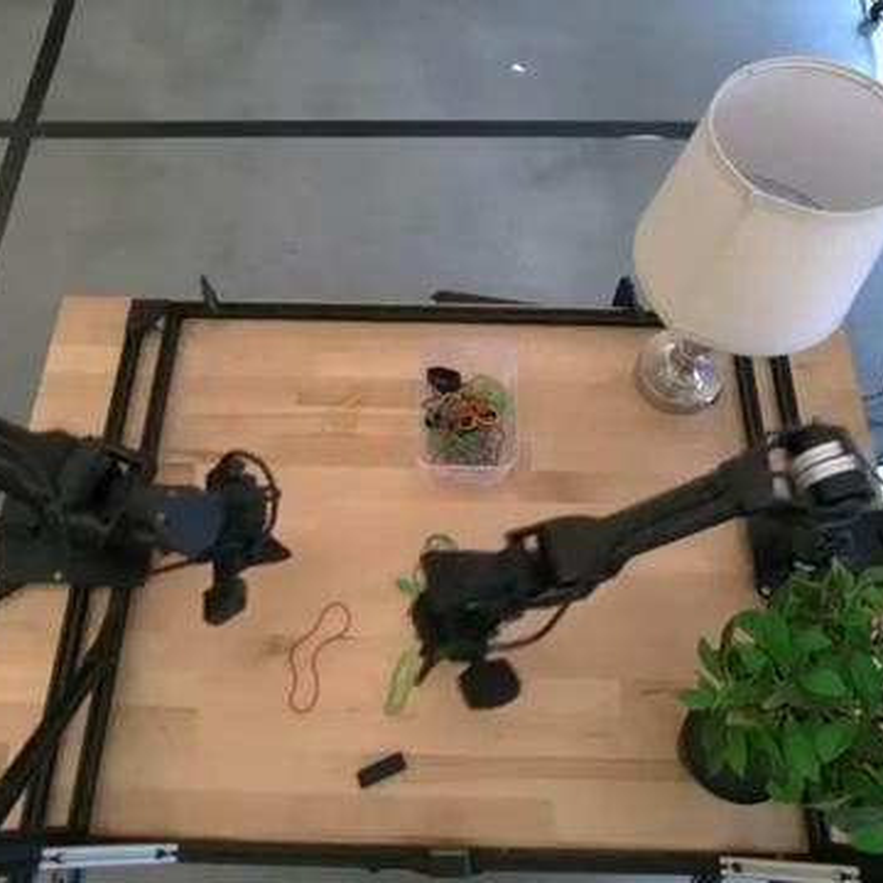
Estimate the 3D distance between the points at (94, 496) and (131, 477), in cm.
3.6
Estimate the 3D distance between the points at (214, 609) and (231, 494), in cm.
11.6
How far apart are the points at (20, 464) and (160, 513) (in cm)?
14.3
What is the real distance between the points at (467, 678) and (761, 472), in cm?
36.8
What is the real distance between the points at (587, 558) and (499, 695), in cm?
19.1
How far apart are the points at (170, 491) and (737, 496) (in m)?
0.499
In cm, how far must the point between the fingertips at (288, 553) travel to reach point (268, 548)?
3.7
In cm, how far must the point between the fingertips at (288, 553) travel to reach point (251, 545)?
7.5
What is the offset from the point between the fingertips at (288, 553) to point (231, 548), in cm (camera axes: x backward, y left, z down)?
7.8, 4.4, -1.6
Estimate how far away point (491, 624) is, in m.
0.834
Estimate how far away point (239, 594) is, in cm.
78.1
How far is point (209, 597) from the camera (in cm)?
79.2
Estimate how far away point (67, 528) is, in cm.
88.9
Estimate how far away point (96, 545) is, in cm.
92.0
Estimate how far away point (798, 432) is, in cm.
70.2
